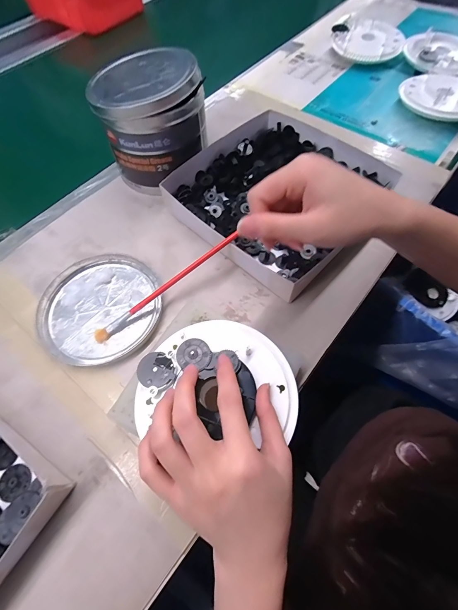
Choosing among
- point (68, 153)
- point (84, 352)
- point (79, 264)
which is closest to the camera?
point (84, 352)

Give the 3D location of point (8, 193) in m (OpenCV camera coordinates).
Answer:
(-0.478, -0.243, 0.636)

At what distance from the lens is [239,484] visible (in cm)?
16.5

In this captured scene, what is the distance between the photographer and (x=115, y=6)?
62.4cm

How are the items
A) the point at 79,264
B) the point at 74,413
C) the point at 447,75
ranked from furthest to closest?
the point at 447,75 → the point at 79,264 → the point at 74,413

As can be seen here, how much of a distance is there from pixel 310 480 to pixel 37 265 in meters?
0.426

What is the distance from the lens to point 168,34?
178.0 centimetres

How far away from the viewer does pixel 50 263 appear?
1.120ft

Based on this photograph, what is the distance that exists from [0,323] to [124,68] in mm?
316

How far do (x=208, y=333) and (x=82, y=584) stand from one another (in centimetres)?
20.9

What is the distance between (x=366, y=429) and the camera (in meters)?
0.406

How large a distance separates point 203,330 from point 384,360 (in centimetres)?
41.9

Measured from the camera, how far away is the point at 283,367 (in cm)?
23.9

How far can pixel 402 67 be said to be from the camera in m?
0.502

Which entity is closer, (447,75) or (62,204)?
(62,204)

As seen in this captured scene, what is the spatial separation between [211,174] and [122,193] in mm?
123

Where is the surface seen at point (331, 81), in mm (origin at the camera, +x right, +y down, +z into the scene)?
(176, -386, 504)

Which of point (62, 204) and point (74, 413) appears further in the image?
point (62, 204)

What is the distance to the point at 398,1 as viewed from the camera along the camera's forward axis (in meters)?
0.624

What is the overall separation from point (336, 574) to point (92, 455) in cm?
25.8

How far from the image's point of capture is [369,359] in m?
0.542

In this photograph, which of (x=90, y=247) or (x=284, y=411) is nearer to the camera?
(x=284, y=411)

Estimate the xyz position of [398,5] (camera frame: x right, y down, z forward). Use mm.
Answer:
(364, -645, 630)
